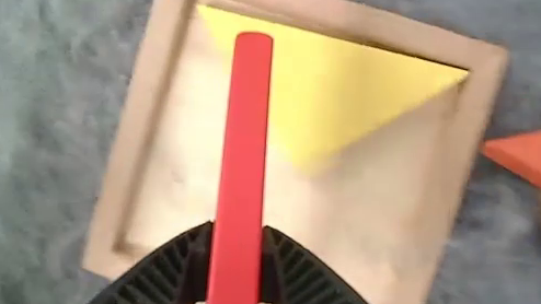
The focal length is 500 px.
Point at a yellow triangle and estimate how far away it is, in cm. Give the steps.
Position in the image: (338, 90)
Endpoints: (301, 166), (333, 39)
Apparent size = sqrt((333 - 301)**2 + (166 - 39)**2) = 131 px
Real size ~ 4.7 cm
Distance from the camera = focal length * real size / apparent size = 500 * 4.7 / 131 = 17.9 cm
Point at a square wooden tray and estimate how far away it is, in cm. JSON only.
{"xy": [375, 213], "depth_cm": 18.4}
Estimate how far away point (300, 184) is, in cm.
18.7
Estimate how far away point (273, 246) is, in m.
0.119
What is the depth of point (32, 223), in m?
0.204
